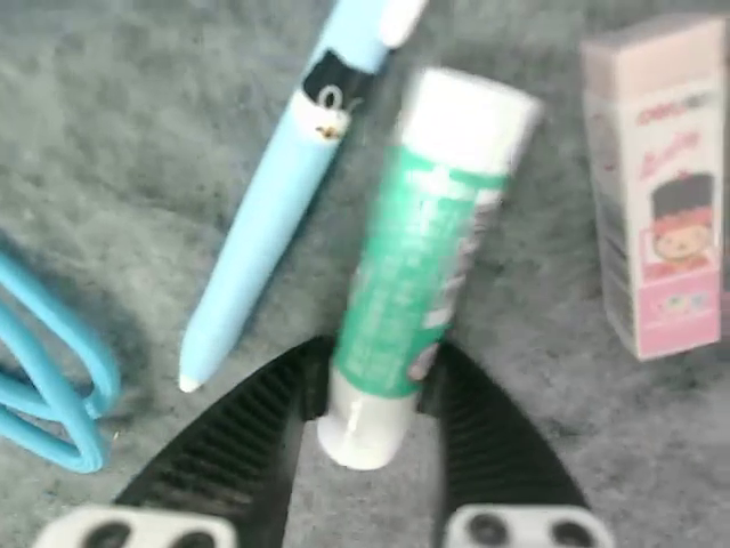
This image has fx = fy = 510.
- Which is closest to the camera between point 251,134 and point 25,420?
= point 251,134
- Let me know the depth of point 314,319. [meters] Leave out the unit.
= 0.115
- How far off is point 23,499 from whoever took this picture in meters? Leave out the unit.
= 0.150
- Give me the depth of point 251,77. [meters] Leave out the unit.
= 0.090
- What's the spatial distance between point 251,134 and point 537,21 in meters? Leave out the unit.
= 0.053
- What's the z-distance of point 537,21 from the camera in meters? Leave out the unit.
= 0.085
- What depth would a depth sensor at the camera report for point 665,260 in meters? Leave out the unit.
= 0.089
